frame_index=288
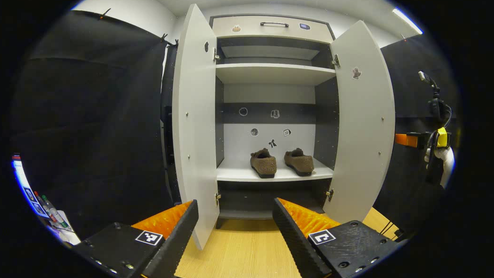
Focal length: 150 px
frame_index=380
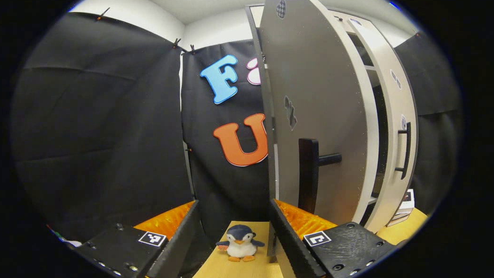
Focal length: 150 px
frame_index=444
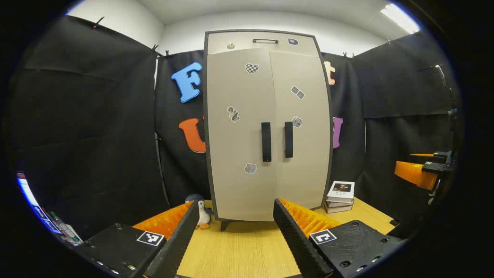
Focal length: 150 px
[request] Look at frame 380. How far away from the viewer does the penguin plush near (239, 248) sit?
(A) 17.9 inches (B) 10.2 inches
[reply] (A)
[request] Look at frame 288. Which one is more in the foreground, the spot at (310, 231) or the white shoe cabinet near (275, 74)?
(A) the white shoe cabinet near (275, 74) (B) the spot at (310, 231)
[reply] (B)
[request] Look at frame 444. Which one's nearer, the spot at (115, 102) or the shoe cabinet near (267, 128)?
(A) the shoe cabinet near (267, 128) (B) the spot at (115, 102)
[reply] (A)
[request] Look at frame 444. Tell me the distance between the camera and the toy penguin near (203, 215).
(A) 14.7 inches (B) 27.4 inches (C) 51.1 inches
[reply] (B)
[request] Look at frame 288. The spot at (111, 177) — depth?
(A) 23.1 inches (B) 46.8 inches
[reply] (A)
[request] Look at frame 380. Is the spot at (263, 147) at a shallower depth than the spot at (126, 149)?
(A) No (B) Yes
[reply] (A)
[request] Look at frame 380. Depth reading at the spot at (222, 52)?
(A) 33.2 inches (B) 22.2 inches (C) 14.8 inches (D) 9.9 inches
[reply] (A)
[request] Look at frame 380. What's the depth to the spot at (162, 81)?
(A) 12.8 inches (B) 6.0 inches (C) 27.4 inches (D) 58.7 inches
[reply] (C)
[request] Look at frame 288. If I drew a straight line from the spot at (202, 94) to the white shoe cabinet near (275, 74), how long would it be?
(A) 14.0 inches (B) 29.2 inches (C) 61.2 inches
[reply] (A)
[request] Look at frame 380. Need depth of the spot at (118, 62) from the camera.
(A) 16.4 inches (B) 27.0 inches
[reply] (A)
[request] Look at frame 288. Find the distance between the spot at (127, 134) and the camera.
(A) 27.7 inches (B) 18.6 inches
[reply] (A)
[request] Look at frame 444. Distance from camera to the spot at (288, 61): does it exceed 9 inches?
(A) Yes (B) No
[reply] (A)
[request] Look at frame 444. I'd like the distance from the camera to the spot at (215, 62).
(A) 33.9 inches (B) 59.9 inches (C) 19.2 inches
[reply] (C)
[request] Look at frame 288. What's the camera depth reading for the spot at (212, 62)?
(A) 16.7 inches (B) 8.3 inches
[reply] (A)
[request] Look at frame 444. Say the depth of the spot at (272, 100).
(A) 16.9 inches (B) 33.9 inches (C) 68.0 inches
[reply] (A)
